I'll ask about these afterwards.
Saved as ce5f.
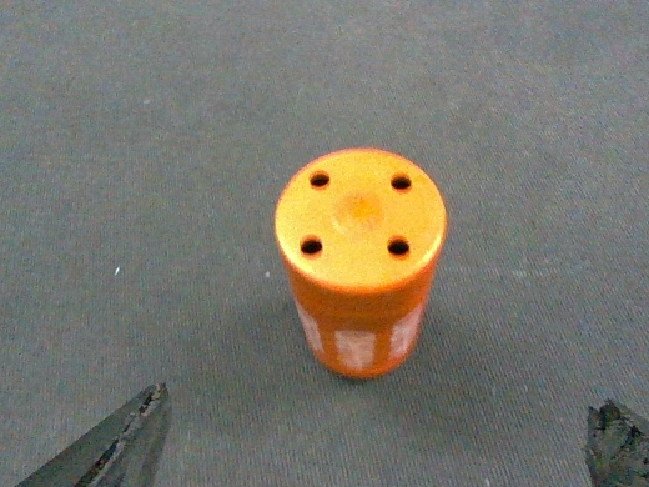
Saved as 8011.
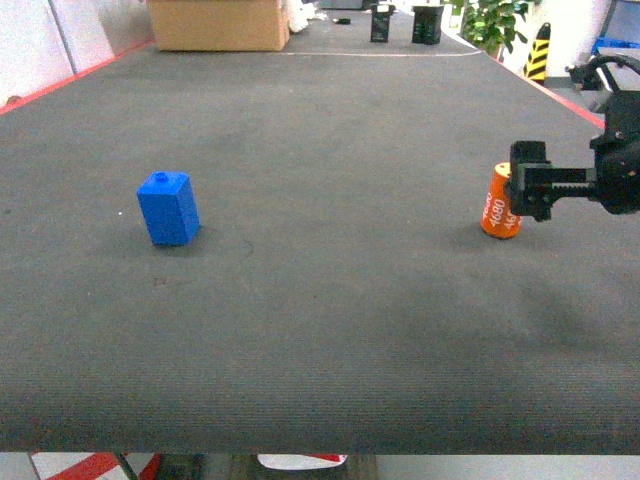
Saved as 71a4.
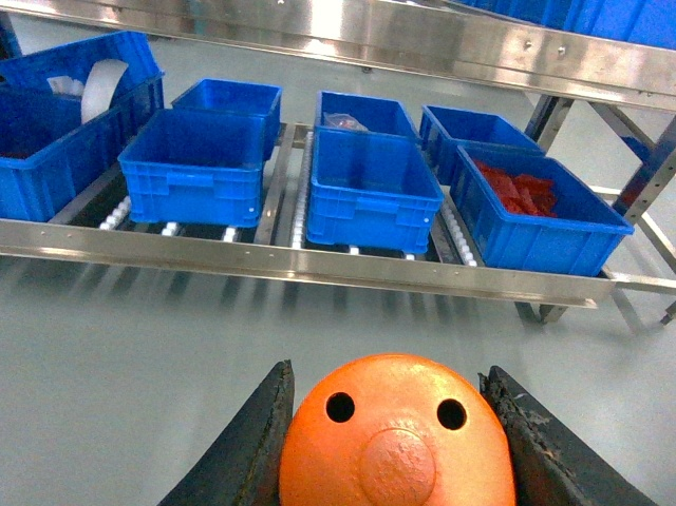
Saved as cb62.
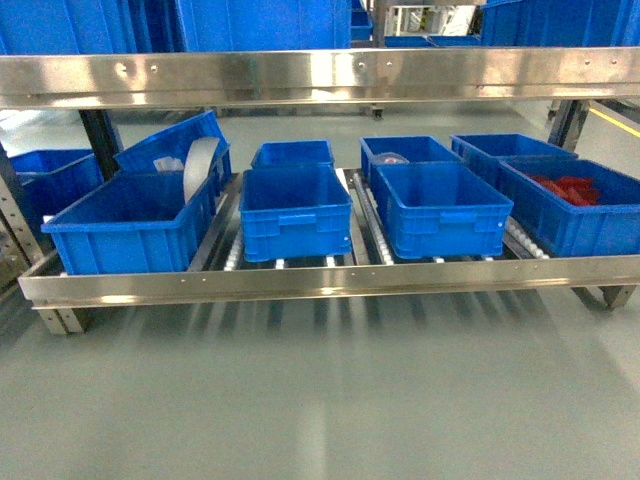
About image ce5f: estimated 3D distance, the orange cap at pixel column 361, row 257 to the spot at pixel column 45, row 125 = 22.0 cm.
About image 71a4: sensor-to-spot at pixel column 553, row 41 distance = 71.5 cm.
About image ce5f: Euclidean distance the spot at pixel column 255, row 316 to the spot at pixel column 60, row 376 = 7.8 cm.
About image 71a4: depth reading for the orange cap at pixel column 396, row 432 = 7.3 cm.
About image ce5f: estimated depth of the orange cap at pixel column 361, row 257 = 11.9 cm.
